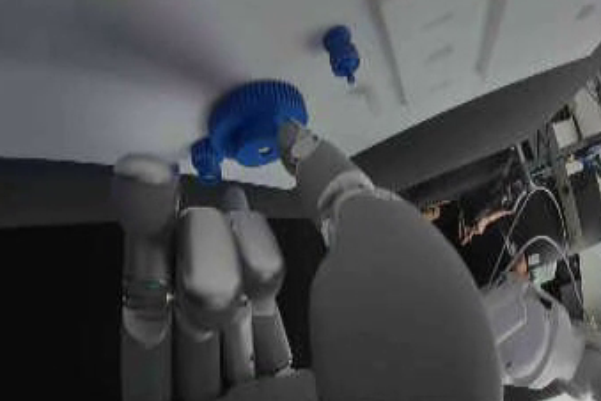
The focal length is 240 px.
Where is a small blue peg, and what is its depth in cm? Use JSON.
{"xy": [343, 50], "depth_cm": 9.1}
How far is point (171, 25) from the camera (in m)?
0.069
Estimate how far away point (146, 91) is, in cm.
9.2
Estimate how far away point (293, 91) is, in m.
0.123
